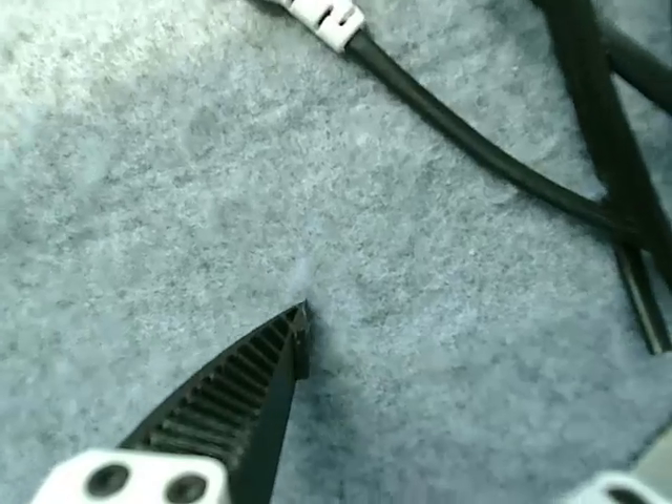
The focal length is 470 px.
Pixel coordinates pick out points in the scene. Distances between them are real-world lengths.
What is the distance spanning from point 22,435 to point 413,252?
12.1 centimetres

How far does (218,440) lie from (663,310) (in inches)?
3.95

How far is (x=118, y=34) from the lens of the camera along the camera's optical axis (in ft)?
0.36

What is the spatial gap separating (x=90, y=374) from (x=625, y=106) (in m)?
0.14

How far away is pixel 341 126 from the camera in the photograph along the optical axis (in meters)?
0.11

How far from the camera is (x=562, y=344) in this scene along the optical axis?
0.369ft

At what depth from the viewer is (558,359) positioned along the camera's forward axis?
11.3 centimetres

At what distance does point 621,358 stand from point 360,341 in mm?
61

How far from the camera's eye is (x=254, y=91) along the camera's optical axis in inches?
4.29

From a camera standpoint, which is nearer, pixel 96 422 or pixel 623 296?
pixel 623 296

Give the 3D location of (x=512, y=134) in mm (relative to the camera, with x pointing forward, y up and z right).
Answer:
(104, 26, 39)

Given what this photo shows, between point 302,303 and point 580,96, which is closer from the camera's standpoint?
point 580,96

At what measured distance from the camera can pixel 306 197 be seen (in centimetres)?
11.2

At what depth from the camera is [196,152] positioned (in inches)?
4.46

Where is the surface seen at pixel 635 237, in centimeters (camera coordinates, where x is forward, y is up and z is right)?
(9.8, 0.3, 6.2)

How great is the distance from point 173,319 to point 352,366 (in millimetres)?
47

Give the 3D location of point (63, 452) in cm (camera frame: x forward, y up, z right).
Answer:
(13.4, -5.6, -7.7)

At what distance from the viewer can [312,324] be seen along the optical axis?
118 mm

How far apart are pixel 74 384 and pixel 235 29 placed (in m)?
0.10

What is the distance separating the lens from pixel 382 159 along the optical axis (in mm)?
108
